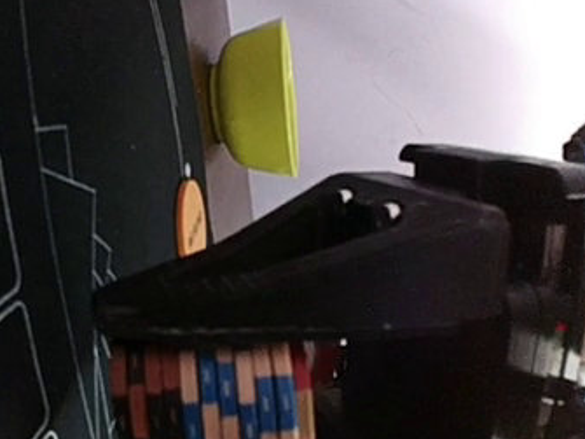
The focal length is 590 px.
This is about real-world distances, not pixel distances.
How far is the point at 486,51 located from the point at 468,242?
51.2 cm

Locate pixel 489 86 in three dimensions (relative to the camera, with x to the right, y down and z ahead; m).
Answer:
(0.203, -0.135, 0.570)

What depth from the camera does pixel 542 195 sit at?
112 millimetres

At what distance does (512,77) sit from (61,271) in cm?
53.3

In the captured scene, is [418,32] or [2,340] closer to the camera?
[2,340]

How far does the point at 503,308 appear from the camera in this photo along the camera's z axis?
0.342ft

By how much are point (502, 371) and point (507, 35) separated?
1.706ft

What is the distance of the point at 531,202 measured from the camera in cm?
11.5

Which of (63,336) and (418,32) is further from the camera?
(418,32)

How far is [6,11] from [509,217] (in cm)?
12.2

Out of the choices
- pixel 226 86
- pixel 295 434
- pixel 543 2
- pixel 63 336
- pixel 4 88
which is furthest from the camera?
pixel 543 2

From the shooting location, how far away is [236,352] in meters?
0.102

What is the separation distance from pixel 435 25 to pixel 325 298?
505mm

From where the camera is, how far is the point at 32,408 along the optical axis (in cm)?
12.3

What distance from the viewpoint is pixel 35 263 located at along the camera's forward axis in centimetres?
13.2

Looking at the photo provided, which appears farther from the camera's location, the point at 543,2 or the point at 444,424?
the point at 543,2

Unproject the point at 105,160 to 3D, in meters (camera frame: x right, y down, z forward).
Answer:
(-0.060, -0.019, 0.182)

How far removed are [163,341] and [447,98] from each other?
0.528 meters

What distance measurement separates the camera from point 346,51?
555 mm

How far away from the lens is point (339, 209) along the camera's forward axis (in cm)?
14.3

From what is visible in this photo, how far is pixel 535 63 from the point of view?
55.8 cm

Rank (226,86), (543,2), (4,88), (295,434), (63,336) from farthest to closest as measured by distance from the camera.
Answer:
(543,2)
(226,86)
(63,336)
(4,88)
(295,434)

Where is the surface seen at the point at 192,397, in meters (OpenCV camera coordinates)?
(-0.017, 0.031, 0.098)
